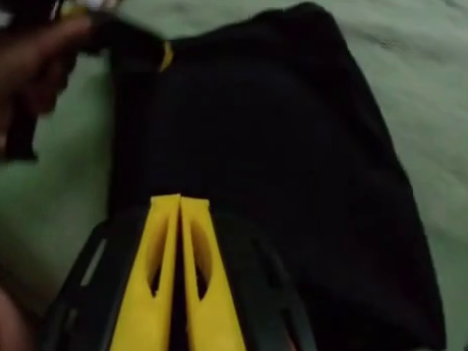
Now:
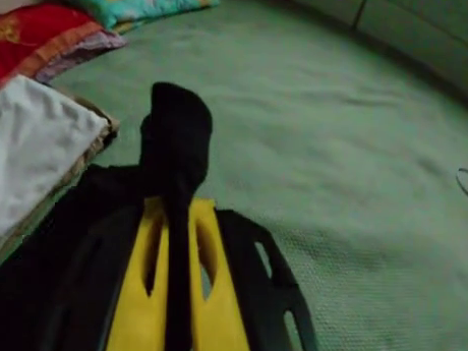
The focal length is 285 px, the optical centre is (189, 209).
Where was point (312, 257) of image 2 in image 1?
[388, 50]
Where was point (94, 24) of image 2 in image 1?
out of view
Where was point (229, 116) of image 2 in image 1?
out of view
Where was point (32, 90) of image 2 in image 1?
out of view
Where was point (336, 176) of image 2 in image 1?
out of view
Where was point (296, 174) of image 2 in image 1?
out of view
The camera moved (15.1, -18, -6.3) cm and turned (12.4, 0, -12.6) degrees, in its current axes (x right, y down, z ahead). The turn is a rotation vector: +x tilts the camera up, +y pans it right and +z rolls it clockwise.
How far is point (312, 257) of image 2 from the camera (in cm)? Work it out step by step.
Match in image 1: (388, 50)
Lens distortion: too large to triangulate
Estimated depth ≈ 45.4 cm
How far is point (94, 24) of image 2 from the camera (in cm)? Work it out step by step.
Match in image 1: out of view, so can't triangulate
Estimated depth ≈ 79.4 cm
